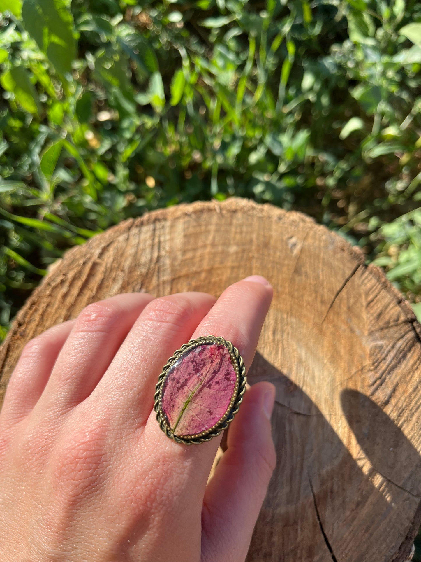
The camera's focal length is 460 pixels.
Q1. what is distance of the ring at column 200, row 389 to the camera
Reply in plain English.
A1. Measured from the camera, the ring at column 200, row 389 is 126 millimetres away.

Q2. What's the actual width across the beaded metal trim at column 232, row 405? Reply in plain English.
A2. From the image, the width of the beaded metal trim at column 232, row 405 is estimated at 23 millimetres.

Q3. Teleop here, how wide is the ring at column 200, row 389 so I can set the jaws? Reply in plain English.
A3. Edge to edge, the ring at column 200, row 389 spans 23 millimetres.

